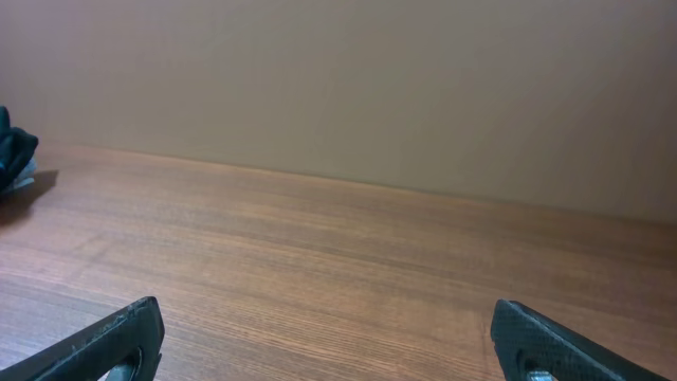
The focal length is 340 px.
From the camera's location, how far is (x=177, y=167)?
66.8 centimetres

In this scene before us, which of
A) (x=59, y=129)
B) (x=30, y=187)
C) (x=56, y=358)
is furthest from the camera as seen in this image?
(x=59, y=129)

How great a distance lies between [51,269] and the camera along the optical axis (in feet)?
1.27

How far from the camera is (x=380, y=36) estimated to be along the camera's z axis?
53.2 centimetres

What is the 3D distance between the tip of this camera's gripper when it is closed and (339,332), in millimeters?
250

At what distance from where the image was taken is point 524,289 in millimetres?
389

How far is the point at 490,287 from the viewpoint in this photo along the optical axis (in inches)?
15.35

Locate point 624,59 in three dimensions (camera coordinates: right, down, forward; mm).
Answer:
(401, -180, 471)

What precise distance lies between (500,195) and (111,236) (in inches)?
23.63

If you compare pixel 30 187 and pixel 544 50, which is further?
pixel 30 187

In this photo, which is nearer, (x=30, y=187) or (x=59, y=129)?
(x=30, y=187)

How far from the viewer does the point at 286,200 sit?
1.842 ft

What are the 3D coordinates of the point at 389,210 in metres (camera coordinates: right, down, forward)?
(0.087, 0.033, 0.549)

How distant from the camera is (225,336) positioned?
12.40 inches

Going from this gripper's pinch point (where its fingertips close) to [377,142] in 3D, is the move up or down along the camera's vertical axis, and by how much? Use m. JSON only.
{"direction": "up", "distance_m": 0.117}

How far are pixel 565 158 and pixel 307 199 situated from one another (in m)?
0.42

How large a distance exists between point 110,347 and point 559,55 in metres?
0.60

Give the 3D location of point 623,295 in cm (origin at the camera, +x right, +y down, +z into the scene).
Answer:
(32.8, 12.1, 38.6)

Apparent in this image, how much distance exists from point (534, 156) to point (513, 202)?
0.287 ft

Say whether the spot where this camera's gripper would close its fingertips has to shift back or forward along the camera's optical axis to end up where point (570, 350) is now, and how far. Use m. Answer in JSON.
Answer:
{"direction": "back", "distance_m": 0.028}

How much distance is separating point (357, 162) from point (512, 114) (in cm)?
26.4

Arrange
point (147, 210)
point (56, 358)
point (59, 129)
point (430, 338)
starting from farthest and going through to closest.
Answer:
point (59, 129), point (147, 210), point (430, 338), point (56, 358)

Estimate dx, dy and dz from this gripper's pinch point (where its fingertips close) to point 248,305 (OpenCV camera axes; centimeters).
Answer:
(-8.9, 8.4, 25.6)

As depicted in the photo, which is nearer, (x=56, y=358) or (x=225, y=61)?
(x=56, y=358)

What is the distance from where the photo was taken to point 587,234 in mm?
506

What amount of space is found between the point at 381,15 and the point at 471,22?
13.2 cm

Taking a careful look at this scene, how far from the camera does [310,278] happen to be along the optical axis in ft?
1.29
